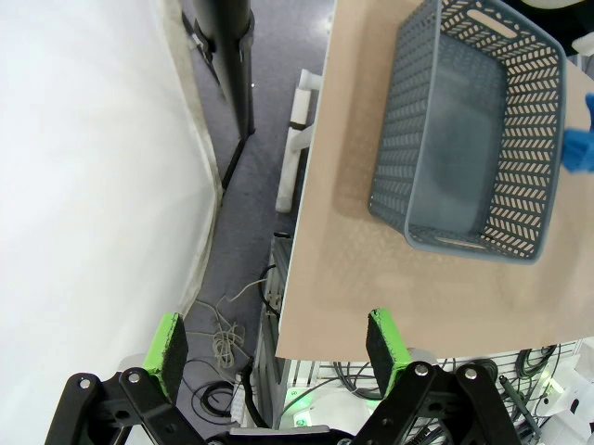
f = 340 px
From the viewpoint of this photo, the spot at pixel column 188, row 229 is 931mm away.
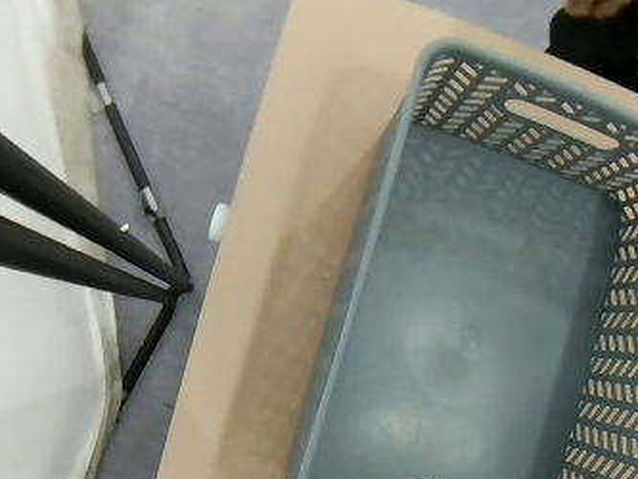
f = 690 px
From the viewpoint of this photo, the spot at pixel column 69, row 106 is 1318mm away.
